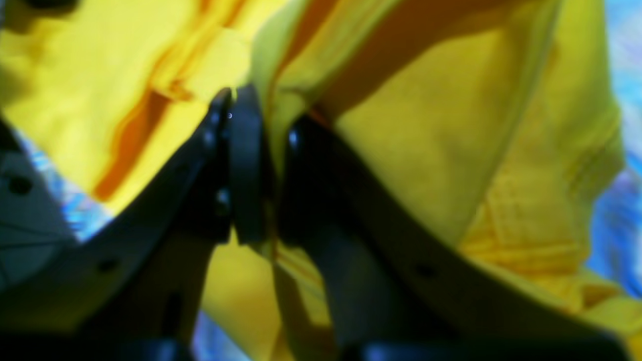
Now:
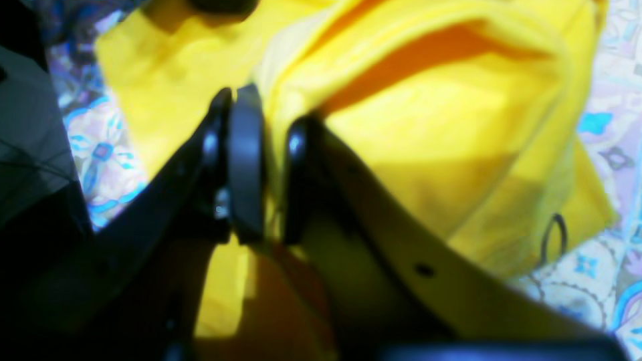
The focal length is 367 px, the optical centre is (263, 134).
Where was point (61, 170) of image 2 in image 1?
hidden
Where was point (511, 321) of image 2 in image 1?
on the gripper
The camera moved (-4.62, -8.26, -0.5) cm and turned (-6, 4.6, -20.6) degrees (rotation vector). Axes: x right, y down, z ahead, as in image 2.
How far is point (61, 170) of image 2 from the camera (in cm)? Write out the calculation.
Match in image 1: hidden, so can't triangulate
Estimated depth ≈ 116.5 cm
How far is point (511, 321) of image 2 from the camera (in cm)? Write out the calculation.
Match in image 1: it moves with the camera, so can't triangulate
Estimated depth ≈ 4.6 cm
